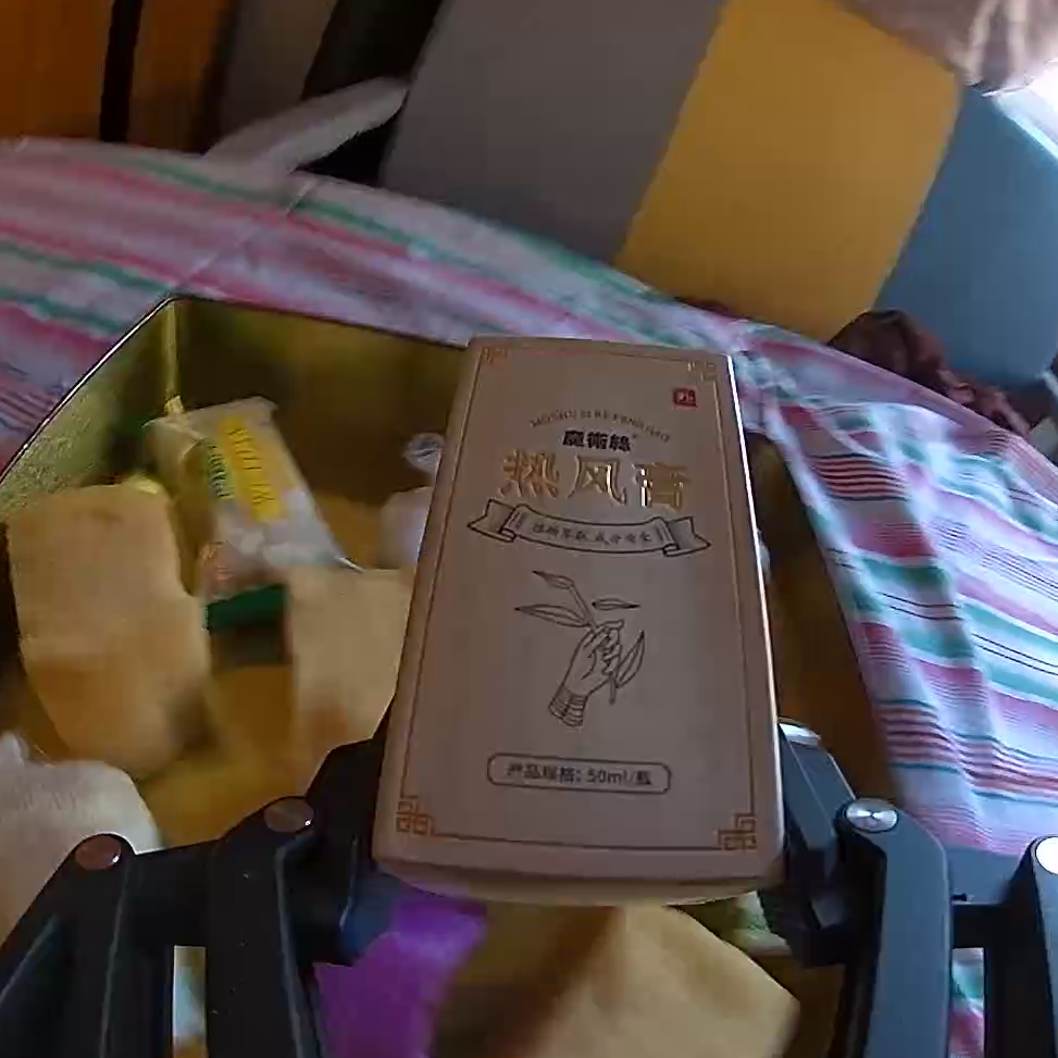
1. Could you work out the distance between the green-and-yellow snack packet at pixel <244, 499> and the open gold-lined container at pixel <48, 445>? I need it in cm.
My estimate is 7.2cm.
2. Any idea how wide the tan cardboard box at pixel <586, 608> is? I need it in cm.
The tan cardboard box at pixel <586, 608>: about 4.9cm.
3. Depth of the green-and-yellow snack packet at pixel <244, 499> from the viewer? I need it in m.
Approximately 0.199m.
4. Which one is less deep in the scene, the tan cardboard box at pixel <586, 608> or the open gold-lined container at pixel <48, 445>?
The tan cardboard box is closer to the camera.
